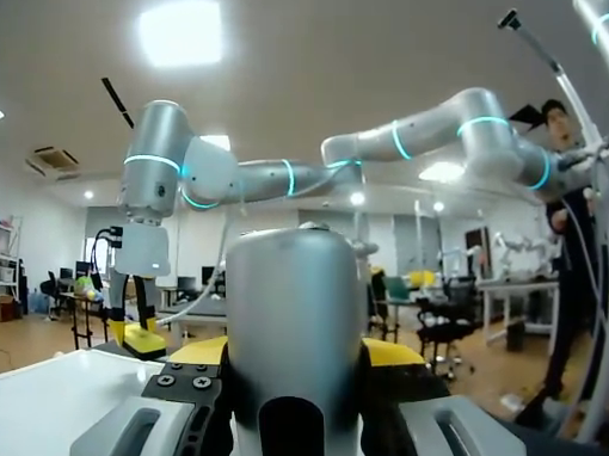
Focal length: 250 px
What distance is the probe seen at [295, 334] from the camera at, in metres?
0.07
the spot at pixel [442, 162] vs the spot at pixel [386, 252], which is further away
spot at pixel [386, 252]
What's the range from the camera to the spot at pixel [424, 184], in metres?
4.34
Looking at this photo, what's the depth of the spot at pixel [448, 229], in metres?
4.76
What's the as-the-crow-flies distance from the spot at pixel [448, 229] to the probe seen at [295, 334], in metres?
5.60
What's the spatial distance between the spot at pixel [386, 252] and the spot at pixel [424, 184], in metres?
1.60
